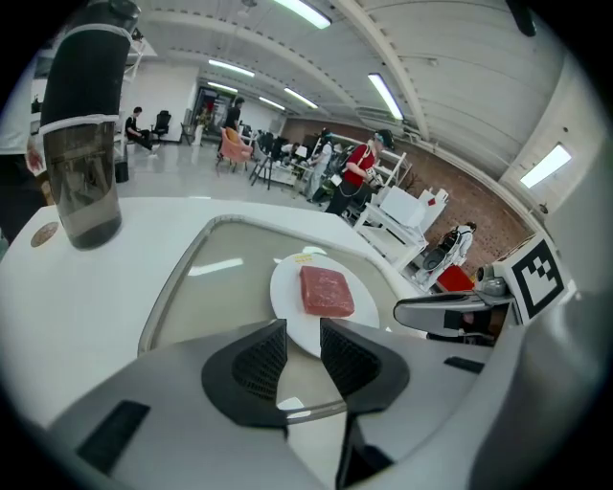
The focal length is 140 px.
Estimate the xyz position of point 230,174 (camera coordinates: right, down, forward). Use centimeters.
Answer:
(-158.4, -152.1, 266.0)

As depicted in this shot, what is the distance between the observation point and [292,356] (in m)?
0.116

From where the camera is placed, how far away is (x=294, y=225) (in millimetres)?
319

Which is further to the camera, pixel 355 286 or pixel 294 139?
pixel 294 139

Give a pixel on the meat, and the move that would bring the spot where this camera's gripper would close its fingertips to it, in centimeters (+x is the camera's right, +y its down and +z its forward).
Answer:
[326,291], offset (1.5, -0.3, 4.9)

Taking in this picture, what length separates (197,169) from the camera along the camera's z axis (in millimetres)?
2269

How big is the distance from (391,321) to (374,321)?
2.60 inches

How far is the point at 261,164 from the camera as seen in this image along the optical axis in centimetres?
248.3

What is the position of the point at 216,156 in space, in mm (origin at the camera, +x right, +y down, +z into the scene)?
(-2518, -2571, 3339)

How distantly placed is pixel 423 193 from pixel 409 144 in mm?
1584

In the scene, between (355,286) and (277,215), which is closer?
(355,286)

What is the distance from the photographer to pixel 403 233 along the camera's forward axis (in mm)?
1008

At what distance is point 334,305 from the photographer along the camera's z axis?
0.150 meters

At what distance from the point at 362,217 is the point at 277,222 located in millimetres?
1184

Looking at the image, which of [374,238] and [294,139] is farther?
[294,139]

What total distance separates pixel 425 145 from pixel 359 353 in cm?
425.6

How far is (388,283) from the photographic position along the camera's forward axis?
29.3 cm

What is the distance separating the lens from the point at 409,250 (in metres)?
0.995
